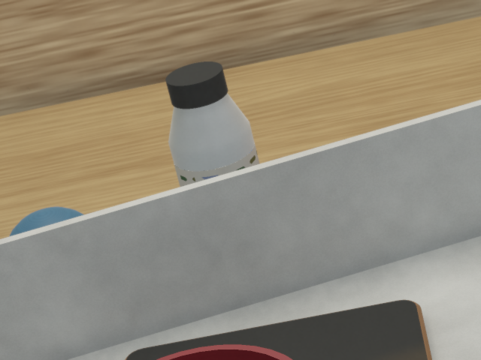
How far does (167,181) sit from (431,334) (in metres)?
0.272

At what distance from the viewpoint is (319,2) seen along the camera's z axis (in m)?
1.028

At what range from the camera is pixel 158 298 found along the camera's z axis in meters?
0.699

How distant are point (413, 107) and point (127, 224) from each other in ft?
0.912

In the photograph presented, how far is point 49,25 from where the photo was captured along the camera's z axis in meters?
1.036

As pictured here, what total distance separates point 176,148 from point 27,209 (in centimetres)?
19.9

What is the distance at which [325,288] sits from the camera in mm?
709

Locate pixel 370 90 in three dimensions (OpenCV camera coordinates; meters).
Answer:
(0.087, -0.060, 0.933)

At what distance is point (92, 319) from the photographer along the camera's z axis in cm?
69.6

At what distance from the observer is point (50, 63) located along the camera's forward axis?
3.444 feet

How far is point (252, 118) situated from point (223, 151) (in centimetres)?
22.6

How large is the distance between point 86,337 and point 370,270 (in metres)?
0.149

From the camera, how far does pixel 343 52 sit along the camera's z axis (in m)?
1.006

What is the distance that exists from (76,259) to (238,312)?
88 millimetres

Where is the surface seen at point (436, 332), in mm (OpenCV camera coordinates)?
(91, 71, 650)

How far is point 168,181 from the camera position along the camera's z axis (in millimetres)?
874

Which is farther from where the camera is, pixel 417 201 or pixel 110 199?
pixel 110 199

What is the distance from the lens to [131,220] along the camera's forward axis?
679 mm

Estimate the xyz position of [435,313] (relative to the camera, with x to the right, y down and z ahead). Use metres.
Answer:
(0.093, 0.064, 0.665)

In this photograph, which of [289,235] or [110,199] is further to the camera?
[110,199]
